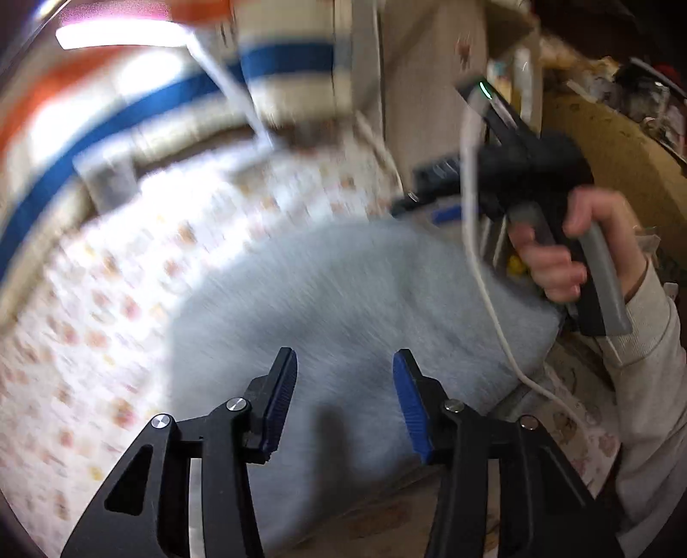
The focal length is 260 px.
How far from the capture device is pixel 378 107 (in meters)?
0.412

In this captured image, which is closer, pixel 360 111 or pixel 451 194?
pixel 451 194

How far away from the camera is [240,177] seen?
35.6 centimetres

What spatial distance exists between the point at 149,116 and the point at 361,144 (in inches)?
14.95

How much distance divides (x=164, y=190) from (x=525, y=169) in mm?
439

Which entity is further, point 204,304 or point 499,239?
point 499,239

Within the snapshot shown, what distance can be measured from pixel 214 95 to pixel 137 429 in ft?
1.531

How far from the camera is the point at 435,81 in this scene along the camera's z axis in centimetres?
28.6

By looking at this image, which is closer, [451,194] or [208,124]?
[451,194]

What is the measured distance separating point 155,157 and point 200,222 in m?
0.173

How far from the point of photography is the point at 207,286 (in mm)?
214

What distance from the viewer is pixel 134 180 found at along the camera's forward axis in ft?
0.955

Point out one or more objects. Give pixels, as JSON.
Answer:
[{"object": "pants", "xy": [343, 309]}]

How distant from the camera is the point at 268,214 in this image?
38.1cm

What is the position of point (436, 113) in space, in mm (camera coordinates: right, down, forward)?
(142, -259, 317)

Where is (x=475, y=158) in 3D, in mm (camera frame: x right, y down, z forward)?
(77, -74, 126)

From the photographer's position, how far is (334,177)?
42.4cm

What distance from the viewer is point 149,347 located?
25.9 cm
